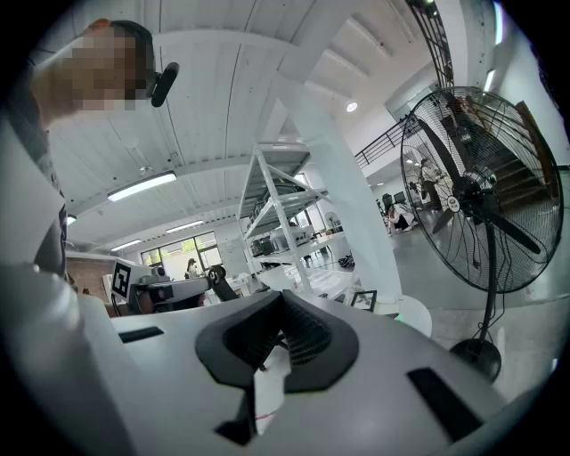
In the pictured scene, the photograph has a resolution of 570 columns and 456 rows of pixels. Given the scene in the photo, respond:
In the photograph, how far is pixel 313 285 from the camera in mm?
1263

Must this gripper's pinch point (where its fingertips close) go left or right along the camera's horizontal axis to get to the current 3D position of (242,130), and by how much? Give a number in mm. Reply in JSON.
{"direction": "left", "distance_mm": 669}

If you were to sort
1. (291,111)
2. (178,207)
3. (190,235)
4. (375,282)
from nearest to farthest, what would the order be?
(375,282)
(291,111)
(178,207)
(190,235)

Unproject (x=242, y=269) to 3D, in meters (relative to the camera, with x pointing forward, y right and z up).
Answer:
(4.813, -1.658, -1.692)

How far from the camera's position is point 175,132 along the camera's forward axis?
1249mm

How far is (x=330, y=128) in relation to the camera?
0.937 m

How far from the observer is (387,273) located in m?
0.818

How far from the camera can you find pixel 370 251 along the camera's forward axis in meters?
0.831

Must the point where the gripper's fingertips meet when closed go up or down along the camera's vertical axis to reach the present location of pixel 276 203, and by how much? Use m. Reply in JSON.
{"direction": "up", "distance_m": 0.193}

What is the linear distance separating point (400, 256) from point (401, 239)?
989 mm

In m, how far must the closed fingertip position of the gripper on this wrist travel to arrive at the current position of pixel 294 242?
0.741

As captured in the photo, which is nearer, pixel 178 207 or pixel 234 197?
pixel 178 207

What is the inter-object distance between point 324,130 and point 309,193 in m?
0.523

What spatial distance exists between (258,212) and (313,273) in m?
1.020

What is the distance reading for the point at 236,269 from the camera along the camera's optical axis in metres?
4.818

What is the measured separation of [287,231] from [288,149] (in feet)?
2.471

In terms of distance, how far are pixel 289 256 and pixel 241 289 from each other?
1.772m

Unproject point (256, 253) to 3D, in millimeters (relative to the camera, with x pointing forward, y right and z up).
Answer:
(2156, -501, -471)

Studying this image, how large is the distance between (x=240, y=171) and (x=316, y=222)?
4.151 meters

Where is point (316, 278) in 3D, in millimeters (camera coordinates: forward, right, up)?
(1443, 342, -608)

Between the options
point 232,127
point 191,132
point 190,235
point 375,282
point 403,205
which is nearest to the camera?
point 375,282

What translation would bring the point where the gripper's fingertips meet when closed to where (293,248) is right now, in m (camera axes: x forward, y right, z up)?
(0.727, 0.051, -0.099)

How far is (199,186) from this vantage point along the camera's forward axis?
2785mm

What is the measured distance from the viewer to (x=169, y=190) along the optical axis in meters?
2.364

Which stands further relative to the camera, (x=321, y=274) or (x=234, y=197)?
(x=234, y=197)

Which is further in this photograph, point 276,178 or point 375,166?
point 375,166

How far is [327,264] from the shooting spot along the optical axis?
3064mm
